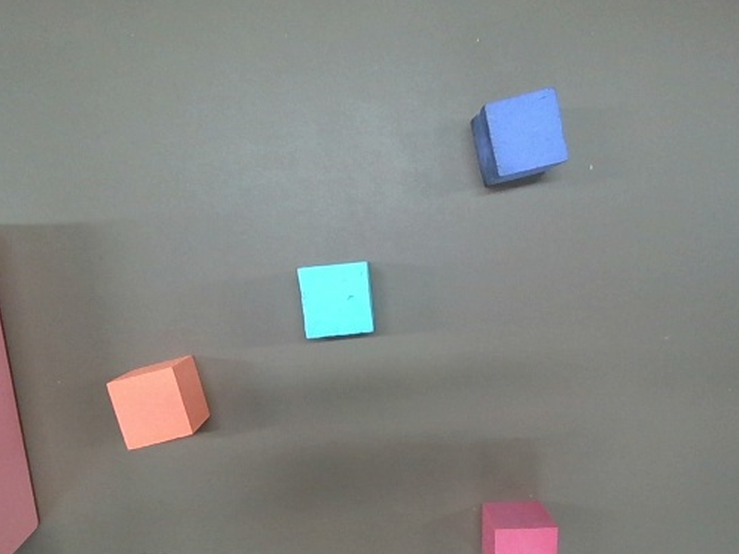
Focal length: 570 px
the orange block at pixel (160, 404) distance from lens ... 49.1 centimeters.
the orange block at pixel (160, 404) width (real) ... 7.6 centimeters.
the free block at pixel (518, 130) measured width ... 7.4 centimeters.
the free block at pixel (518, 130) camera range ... 45.7 centimeters.
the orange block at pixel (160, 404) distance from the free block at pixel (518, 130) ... 37.4 centimeters.
